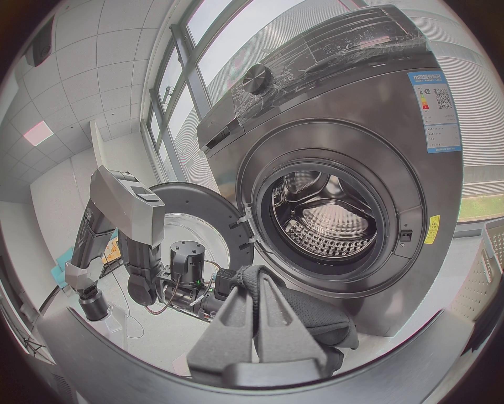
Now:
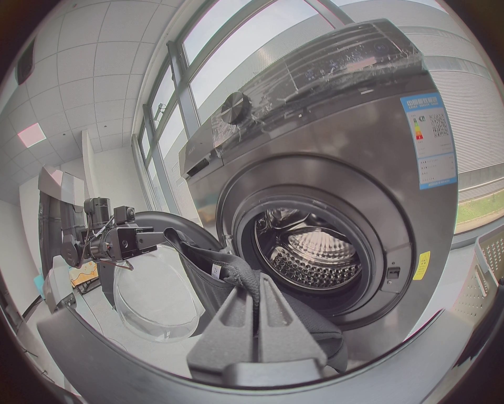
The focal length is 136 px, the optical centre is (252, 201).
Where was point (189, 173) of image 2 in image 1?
[208, 145]
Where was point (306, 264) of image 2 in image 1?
[319, 237]
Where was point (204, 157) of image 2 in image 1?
[224, 128]
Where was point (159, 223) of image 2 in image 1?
[180, 192]
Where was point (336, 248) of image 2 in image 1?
[349, 222]
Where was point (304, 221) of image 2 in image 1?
[318, 193]
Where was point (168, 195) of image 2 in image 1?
[180, 176]
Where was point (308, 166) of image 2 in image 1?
[327, 130]
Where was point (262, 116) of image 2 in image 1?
[284, 85]
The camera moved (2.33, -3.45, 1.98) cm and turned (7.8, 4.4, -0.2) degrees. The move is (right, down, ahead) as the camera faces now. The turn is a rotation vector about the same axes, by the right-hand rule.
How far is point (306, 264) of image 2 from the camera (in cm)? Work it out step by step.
In image 1: (319, 237)
Lens distortion: too large to triangulate
Depth by eye ≈ 46.7 cm
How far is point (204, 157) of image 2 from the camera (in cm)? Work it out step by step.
In image 1: (224, 128)
Lens distortion: too large to triangulate
Depth by eye ≈ 30.3 cm
